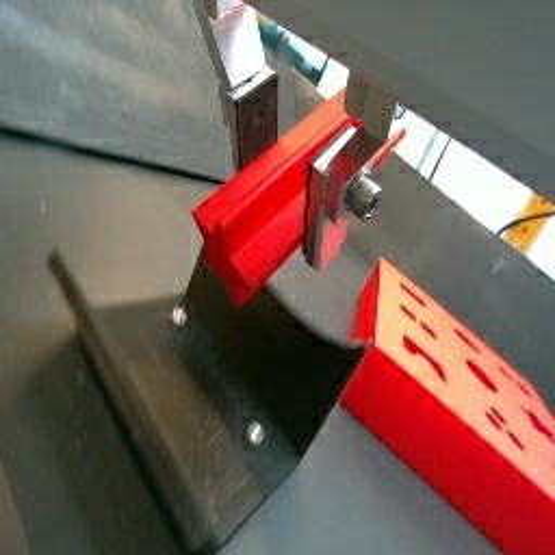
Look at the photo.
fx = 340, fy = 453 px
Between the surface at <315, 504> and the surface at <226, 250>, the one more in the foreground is the surface at <226, 250>.
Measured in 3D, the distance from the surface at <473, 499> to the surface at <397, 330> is 4.3in.
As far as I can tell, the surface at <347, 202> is 4.6in from the camera.
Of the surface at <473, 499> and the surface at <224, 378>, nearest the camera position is the surface at <224, 378>.
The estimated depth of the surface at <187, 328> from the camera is 8.8in.
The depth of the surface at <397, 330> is 11.7in.
